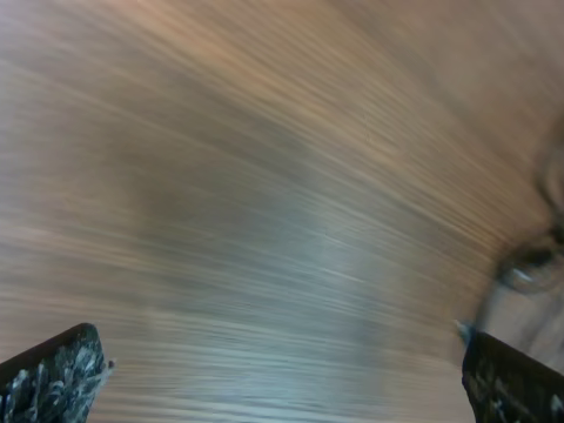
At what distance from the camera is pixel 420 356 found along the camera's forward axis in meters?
0.238

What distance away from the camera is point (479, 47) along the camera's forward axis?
7.53 inches

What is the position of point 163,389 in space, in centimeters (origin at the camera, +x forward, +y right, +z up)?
(15.6, -4.8, -7.3)

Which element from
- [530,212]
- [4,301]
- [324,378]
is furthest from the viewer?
[530,212]

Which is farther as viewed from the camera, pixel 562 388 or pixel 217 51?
pixel 217 51

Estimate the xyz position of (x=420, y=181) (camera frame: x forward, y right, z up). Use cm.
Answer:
(19.6, 7.1, 1.5)

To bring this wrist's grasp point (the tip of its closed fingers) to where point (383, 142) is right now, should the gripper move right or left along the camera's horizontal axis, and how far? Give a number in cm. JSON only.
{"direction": "right", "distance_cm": 4.7}

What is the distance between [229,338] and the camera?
0.165 metres

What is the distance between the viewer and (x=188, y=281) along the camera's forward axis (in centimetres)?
14.8

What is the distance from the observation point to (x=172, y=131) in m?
0.130

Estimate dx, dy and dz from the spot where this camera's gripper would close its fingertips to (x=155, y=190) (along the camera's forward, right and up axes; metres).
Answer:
(0.038, -0.045, 0.041)

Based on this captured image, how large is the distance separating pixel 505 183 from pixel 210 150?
191 millimetres

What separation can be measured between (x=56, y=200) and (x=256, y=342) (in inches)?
3.97

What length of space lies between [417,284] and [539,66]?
14.8cm

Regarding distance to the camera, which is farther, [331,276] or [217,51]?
[331,276]

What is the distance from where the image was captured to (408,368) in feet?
0.775

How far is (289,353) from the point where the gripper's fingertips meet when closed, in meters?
0.095

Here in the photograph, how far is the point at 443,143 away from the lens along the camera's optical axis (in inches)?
7.76

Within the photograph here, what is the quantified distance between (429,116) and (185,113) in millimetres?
121

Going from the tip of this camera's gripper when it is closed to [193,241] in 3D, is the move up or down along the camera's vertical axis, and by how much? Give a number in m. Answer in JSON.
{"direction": "up", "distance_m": 0.023}

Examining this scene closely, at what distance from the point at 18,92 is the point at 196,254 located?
0.076 m

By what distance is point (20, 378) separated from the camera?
0.068m

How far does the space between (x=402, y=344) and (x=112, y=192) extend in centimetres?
18.4

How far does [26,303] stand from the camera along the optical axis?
123 mm

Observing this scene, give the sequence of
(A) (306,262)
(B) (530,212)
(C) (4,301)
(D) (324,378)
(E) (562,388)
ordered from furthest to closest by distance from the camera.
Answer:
(B) (530,212) → (D) (324,378) → (A) (306,262) → (C) (4,301) → (E) (562,388)

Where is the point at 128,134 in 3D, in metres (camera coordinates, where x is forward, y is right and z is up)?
(0.124, -0.050, 0.025)

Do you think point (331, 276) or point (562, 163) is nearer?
point (331, 276)
